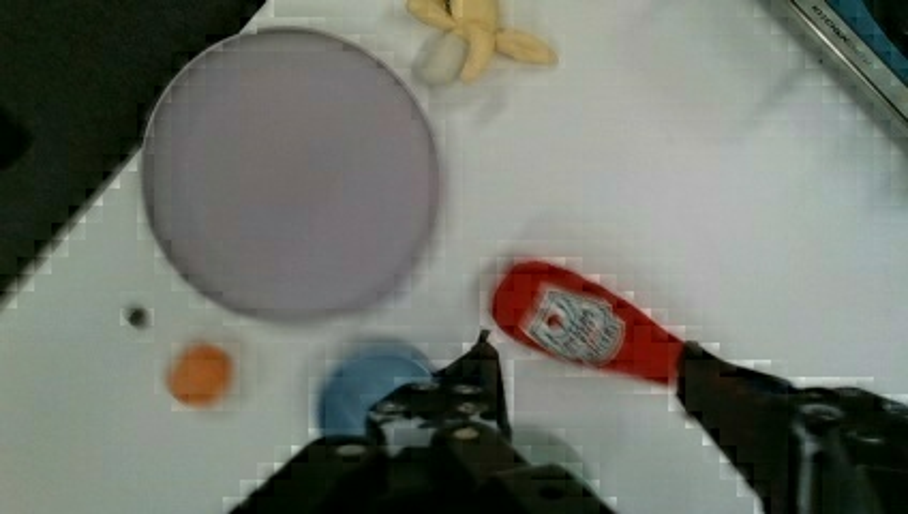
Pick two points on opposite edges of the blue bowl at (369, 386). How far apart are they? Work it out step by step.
True span ~ 10.3 cm
Edge pixels: (317, 426), (410, 345)
Span in pixels = sqrt((410 - 317)**2 + (426 - 345)**2) = 123 px
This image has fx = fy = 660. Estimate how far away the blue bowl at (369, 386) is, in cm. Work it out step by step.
Depth = focal length * true span / span in pixels = 660 * 10.3 / 123 = 55.3 cm
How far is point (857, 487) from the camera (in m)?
0.10
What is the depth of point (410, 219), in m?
0.55
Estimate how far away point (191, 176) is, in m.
0.54
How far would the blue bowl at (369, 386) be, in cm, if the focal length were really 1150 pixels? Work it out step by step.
Depth = focal length * true span / span in pixels = 1150 * 10.3 / 123 = 96.3 cm
